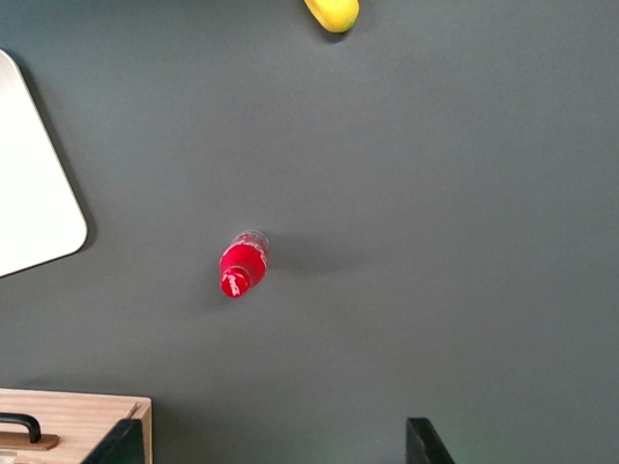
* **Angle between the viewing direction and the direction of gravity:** 9°
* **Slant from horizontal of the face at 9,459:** 82°
